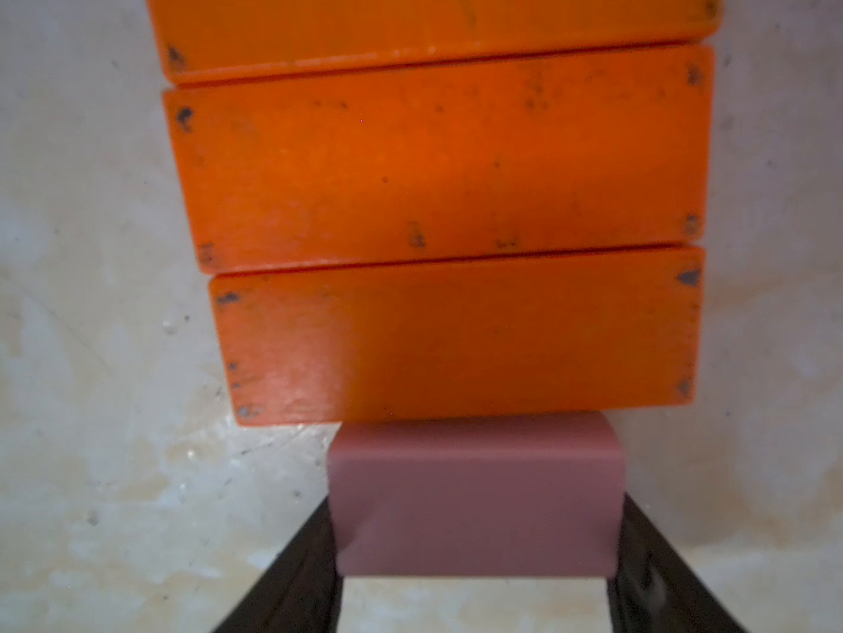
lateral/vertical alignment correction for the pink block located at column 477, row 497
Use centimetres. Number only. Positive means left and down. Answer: [-0.2, -1.9]
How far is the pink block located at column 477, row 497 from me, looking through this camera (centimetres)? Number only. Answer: 7.9
